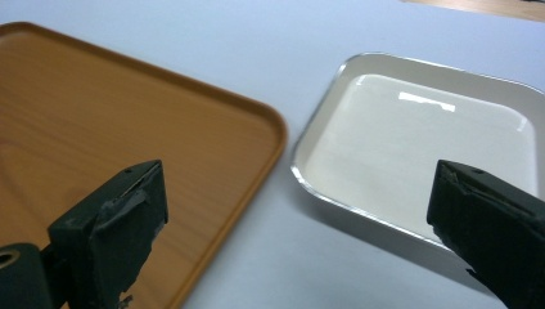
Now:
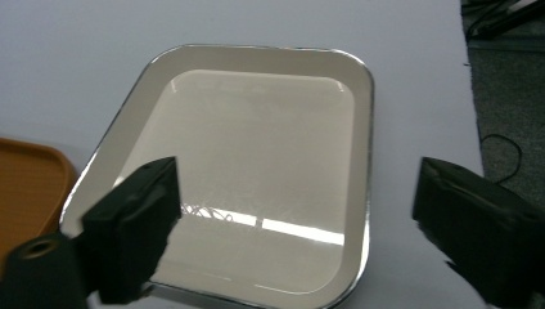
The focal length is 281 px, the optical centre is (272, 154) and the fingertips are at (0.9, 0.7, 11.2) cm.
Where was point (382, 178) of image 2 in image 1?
out of view
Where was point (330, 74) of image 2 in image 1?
[513, 105]
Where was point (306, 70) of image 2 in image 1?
[488, 96]
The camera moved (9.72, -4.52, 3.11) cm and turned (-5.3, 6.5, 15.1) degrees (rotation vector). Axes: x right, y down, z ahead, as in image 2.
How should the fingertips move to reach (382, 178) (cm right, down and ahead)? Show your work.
Match in image 1: out of view, so can't triangulate
Estimated depth ≈ 15.6 cm
Right of the camera = (x - centre x) * depth / focal length = (382 - 272) * 15.6 / 281 = 6.1 cm
Down from the camera = (y - centre y) * depth / focal length = (178 - 154) * 15.6 / 281 = 1.3 cm
Offset = (right, down, depth) - fingertips = (6.1, 1.3, 15.6) - (0.9, 0.7, 11.2) = (5.2, 0.6, 4.4) cm
Between the fingers? no
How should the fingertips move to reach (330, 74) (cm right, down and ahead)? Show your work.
Match in image 1: (513, 105)
Lens distortion: small
Corrected for the turn = (513, 105) rotated by (5.3, -6.5, -15.1) degrees = (446, 29)
Parallax in x = 446 - 330 = 116 px
Pixels from centre = 446 - 272 = 174 px
Depth = (focal length * move right - pixels from centre * move ahead) / parallax = (281 * 9.72 - 174 * 3.11) / 116 = (2731.32 - 541.14) / 116 = 2190.18 / 116 = 18.9 cm
Right of the camera = (x - centre x) * depth / focal length = (330 - 272) * 18.9 / 281 = 3.9 cm
Down from the camera = (y - centre y) * depth / focal length = (74 - 154) * 18.9 / 281 = -5.4 cm
Offset = (right, down, depth) - fingertips = (3.9, -5.4, 18.9) - (0.9, 0.7, 11.2) = (3.0, -6.1, 7.7) cm
Between the fingers? no
